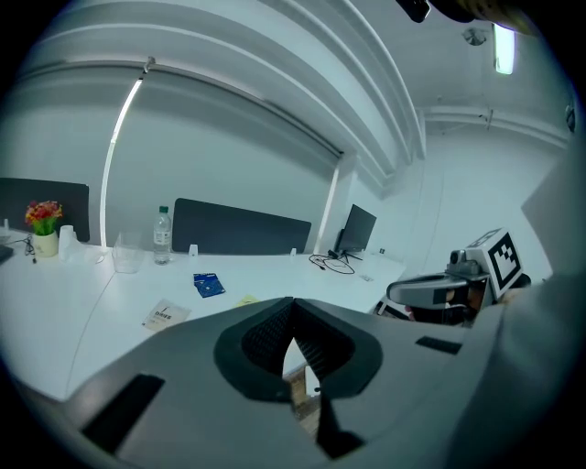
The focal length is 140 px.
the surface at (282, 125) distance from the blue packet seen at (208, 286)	1124 millimetres
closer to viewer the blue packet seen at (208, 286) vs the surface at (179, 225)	the blue packet seen at (208, 286)
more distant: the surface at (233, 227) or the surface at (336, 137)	the surface at (336, 137)
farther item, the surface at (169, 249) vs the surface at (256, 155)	the surface at (256, 155)
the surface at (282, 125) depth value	901 millimetres
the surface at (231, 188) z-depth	833 millimetres
